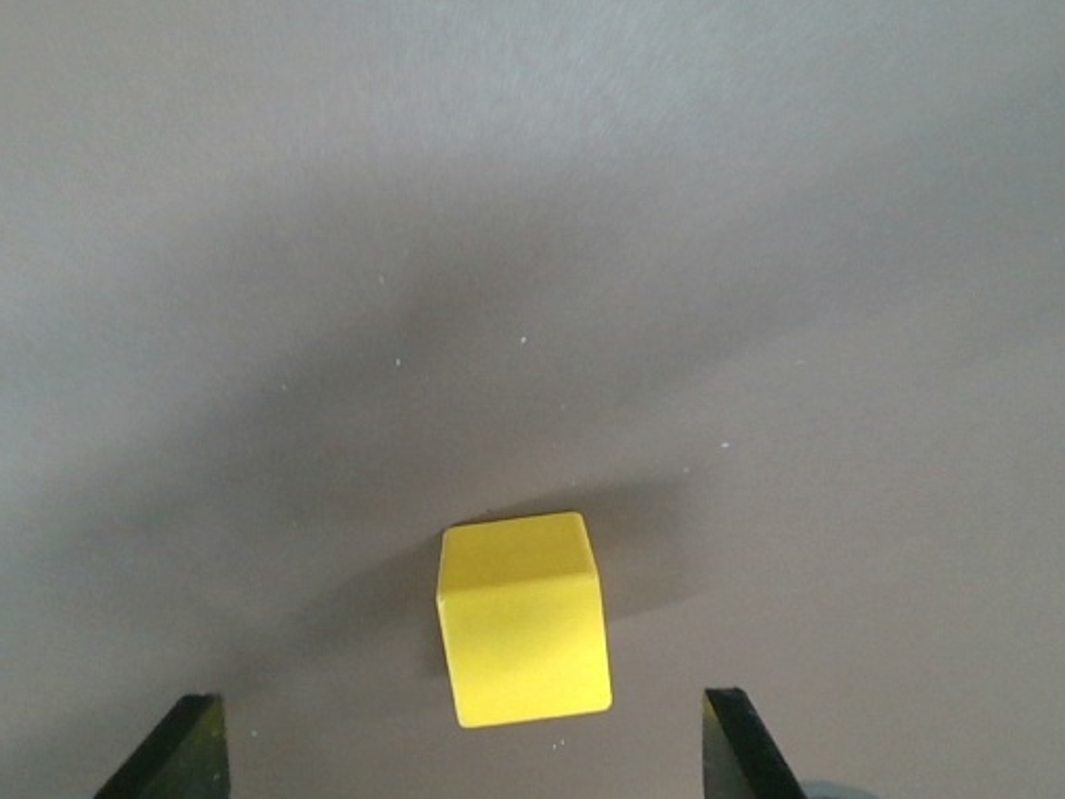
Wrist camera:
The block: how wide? 2 inches
